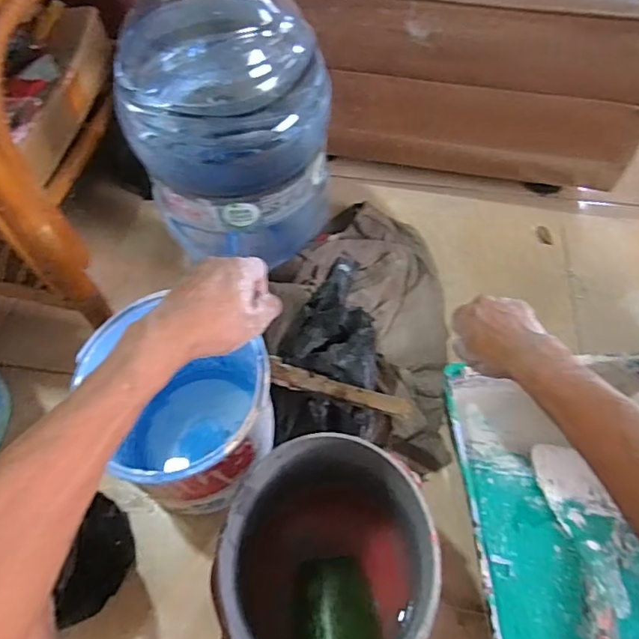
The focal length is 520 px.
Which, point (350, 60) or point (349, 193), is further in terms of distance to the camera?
point (349, 193)

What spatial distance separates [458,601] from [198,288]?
0.443 metres

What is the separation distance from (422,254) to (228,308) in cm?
45.3

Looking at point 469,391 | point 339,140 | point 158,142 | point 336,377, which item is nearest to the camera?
point 158,142

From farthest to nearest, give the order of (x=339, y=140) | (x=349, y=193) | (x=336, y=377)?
(x=349, y=193), (x=339, y=140), (x=336, y=377)

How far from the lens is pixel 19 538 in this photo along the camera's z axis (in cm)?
26.5

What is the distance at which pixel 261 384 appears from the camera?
50.6 cm

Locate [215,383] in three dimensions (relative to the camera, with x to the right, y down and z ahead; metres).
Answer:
(-0.131, 0.075, 0.678)

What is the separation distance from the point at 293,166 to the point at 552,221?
0.454 meters

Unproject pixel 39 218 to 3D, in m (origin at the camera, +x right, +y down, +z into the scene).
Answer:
(-0.263, -0.098, 0.482)

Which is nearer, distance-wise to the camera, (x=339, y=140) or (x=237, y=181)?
(x=237, y=181)

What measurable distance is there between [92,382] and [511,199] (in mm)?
714

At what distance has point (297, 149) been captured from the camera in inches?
22.64

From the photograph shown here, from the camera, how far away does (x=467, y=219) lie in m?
0.810

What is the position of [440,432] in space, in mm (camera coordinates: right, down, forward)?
(148, 132, 657)

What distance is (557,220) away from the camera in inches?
31.66

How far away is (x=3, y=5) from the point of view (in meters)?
0.387

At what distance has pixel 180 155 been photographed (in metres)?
0.558

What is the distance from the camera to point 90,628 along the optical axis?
57.1 centimetres

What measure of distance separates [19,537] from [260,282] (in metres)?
0.233

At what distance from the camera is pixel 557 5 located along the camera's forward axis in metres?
0.548

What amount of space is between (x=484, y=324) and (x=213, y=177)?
335 millimetres

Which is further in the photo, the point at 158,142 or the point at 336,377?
the point at 336,377
